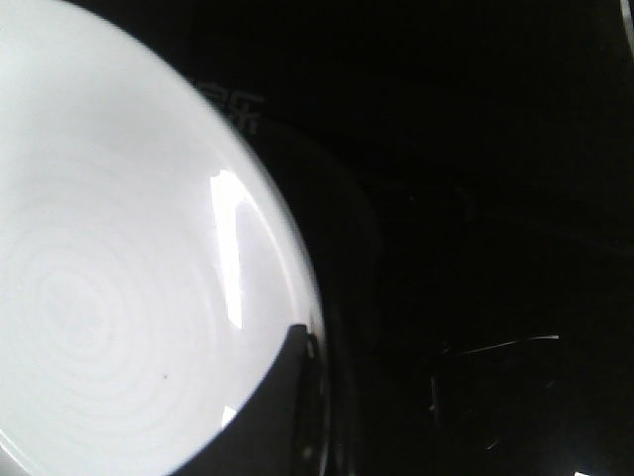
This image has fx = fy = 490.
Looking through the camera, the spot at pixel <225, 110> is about 7.5 in away.
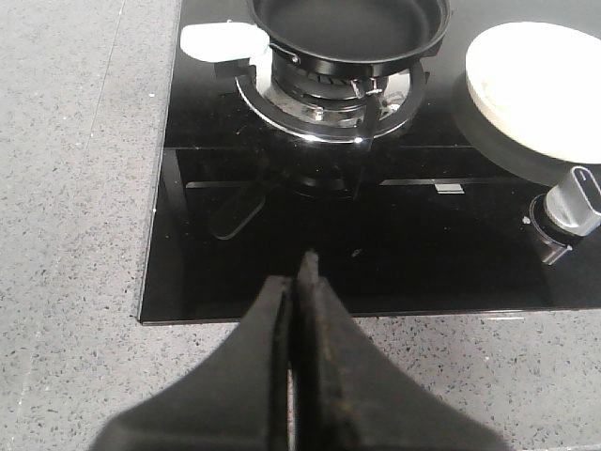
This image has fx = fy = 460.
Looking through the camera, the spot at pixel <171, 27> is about 19.0 in away.
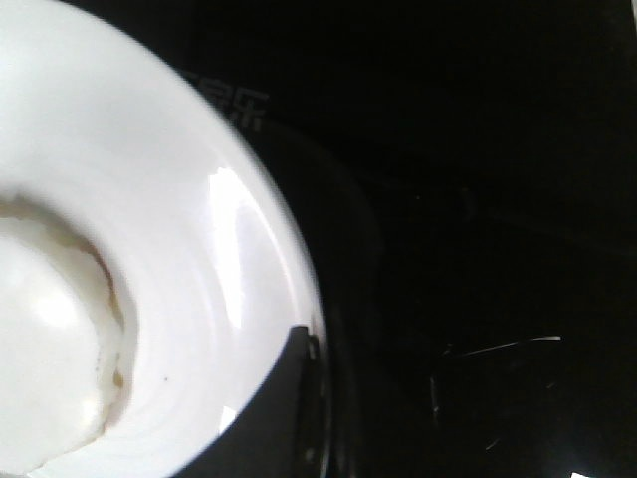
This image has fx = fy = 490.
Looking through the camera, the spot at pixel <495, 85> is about 6.7 in away.
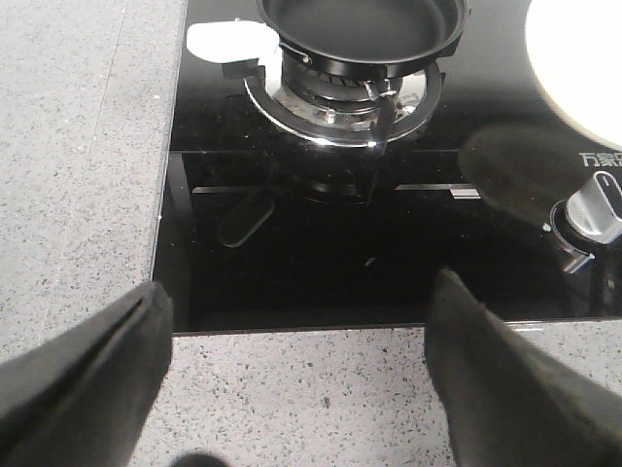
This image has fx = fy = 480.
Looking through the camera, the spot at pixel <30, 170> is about 14.2 in away.
